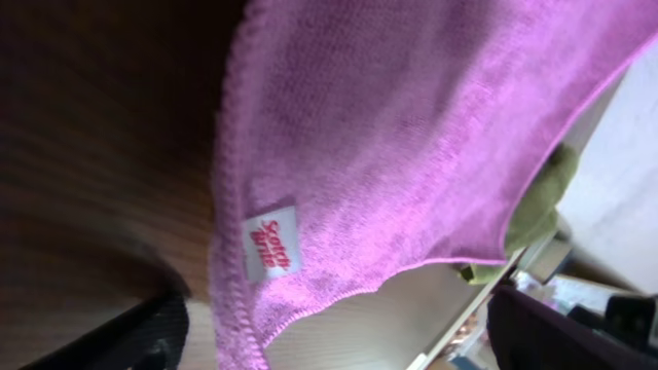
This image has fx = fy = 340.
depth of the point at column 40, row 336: 76 mm.
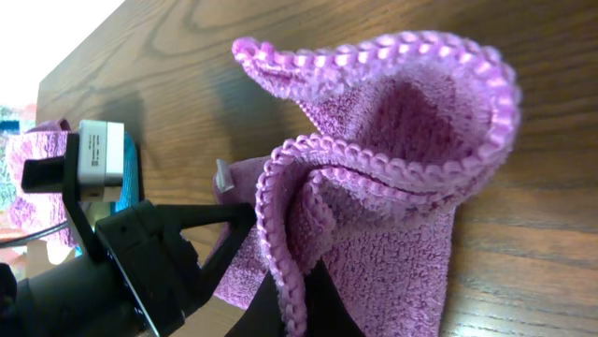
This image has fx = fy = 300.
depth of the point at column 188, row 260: 178 mm.
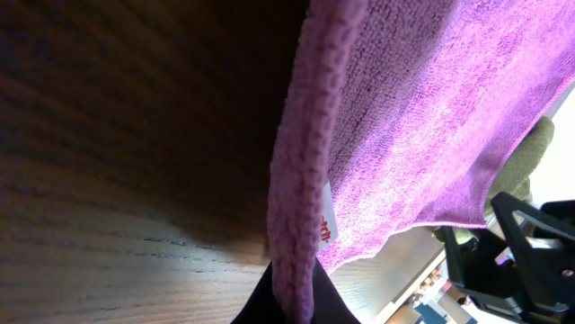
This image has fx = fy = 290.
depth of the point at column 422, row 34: 84 mm.
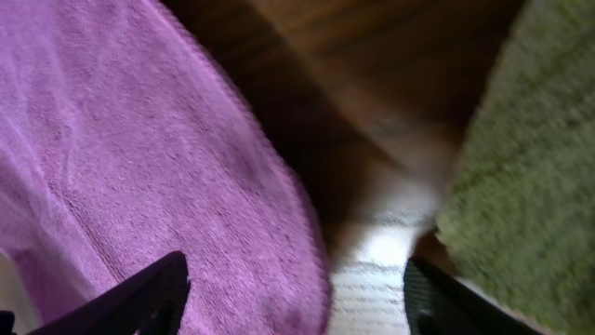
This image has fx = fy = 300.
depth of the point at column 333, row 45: 86 mm.
